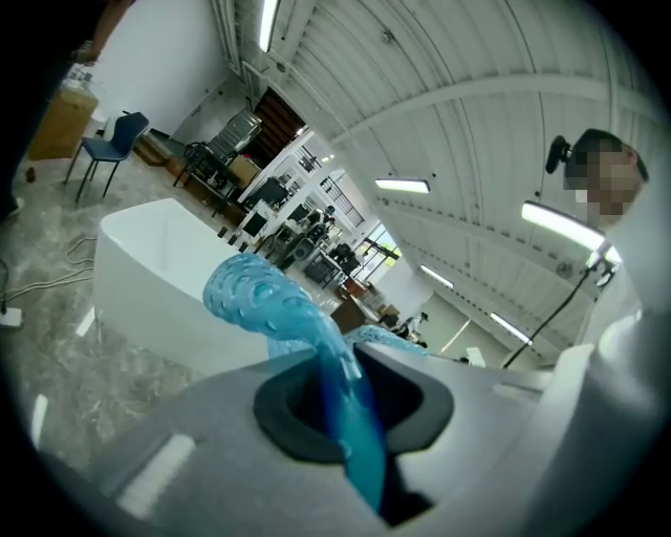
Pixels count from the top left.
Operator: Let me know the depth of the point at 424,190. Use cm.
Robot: That's 200.6 cm.
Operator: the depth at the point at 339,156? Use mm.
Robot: That's 3230 mm.
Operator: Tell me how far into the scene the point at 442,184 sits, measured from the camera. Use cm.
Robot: That's 199.6 cm.
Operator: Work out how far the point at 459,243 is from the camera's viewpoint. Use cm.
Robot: Around 283.4 cm.
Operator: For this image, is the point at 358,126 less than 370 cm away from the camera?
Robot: yes
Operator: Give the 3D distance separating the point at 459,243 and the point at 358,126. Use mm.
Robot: That's roughly 2912 mm.
